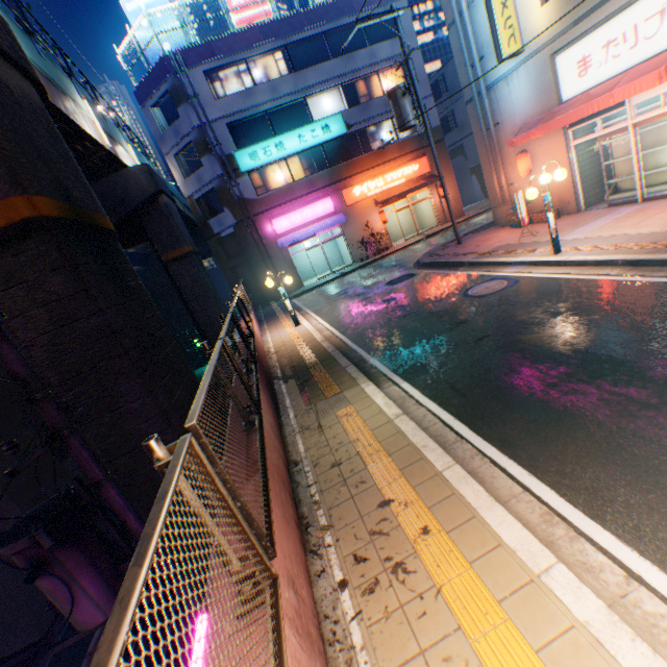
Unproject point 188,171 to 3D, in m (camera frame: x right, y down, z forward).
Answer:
(-10.15, -11.31, 23.28)

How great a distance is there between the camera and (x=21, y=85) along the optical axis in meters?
6.18

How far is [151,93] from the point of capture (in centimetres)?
2117

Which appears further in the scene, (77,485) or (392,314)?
(392,314)

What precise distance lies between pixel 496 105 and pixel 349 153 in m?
12.0

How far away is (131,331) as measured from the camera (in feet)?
19.9

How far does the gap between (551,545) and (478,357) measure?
3.75m

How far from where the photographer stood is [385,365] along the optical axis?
25.0 feet

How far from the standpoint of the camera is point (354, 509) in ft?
12.8

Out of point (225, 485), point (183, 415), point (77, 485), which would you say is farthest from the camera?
point (183, 415)

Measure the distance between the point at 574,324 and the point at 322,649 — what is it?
246 inches

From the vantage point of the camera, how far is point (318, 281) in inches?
945

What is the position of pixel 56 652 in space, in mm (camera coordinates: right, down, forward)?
(-9230, 10656, 11125)

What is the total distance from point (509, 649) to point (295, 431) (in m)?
4.21

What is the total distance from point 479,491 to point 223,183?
23.2m

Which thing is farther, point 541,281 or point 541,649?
point 541,281

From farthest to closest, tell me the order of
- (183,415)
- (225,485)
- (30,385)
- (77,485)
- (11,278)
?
(183,415), (11,278), (77,485), (30,385), (225,485)

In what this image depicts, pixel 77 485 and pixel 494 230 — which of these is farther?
pixel 494 230

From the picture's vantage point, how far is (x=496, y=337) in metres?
6.78

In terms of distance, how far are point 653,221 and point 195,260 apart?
18.6m

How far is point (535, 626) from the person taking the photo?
7.63 ft

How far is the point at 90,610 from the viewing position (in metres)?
4.35

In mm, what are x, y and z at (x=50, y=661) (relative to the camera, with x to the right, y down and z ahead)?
(-9267, 10734, 10922)
